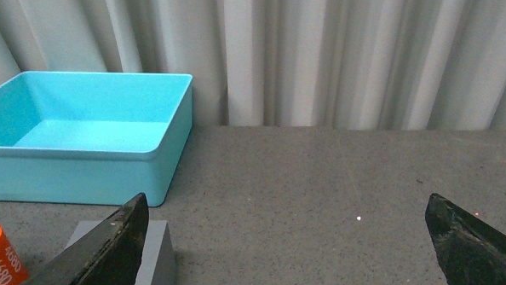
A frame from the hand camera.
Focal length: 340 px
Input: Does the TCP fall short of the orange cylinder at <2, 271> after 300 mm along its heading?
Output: nope
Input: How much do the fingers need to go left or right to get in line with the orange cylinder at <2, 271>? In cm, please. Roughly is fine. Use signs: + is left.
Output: 25
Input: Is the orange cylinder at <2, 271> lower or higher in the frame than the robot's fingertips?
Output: lower
